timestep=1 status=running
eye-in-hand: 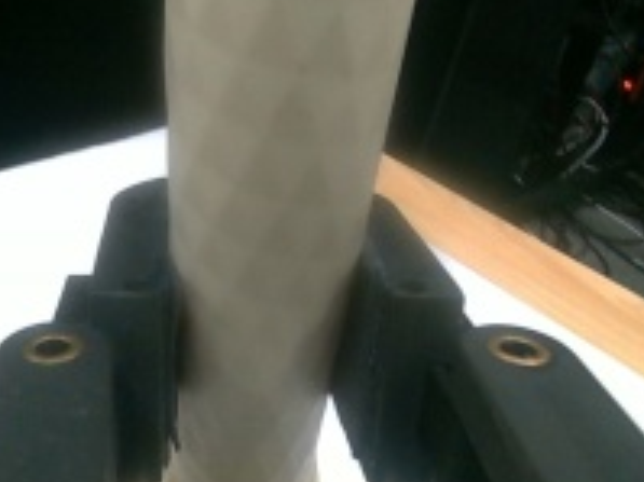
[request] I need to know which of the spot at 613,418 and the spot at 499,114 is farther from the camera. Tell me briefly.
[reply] Looks like the spot at 499,114.
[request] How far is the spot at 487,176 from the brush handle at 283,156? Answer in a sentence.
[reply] That's roughly 164.1 cm.
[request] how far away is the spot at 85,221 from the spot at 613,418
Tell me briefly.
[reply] Around 37.3 cm, point to point.
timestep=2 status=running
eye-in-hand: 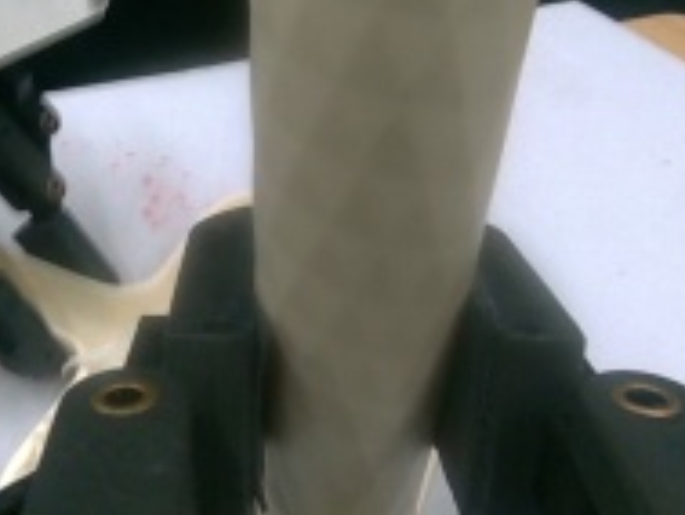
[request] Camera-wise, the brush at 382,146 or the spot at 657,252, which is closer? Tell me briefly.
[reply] The brush at 382,146.
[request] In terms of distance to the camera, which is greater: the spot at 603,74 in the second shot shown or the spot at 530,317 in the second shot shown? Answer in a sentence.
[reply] It would be the spot at 603,74 in the second shot shown.
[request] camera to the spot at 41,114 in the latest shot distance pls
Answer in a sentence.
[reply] That's 25.2 cm.
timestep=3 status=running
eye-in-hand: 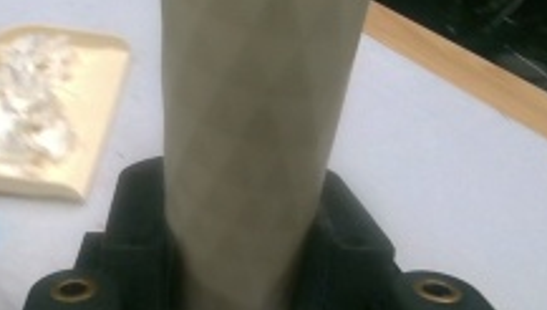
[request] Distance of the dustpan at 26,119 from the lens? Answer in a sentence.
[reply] I'd say 33.3 cm.
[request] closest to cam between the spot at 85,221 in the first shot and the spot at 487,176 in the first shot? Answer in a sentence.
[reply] I'd say the spot at 85,221 in the first shot.
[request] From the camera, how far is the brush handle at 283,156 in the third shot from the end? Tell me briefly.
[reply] Approximately 6.9 cm.
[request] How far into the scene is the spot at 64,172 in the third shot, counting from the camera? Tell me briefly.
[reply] Approximately 31.5 cm.
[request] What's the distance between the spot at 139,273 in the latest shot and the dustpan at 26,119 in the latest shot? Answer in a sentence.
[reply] I get 29.7 cm.
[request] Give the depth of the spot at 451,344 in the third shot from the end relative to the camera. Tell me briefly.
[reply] 8.1 cm, roughly.
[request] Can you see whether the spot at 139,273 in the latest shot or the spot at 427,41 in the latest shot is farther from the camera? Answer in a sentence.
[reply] The spot at 427,41 in the latest shot is the farther one.
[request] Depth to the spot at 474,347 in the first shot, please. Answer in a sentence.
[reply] It's roughly 7.6 cm from the lens.
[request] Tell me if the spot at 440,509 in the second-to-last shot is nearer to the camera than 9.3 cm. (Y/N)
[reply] N
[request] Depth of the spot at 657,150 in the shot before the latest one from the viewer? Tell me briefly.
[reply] Approximately 38.1 cm.
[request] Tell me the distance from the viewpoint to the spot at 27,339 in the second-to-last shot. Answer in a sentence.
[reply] It's about 23.0 cm away.
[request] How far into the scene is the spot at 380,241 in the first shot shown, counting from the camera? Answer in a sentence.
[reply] That's 9.0 cm.
